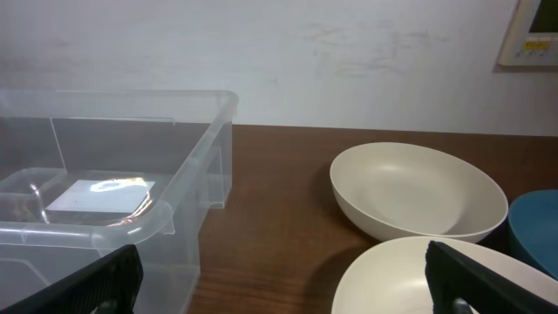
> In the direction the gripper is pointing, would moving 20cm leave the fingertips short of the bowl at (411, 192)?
yes
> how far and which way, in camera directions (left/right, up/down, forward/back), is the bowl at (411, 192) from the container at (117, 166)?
right 45.1cm / down 3.6cm / back 4.3cm
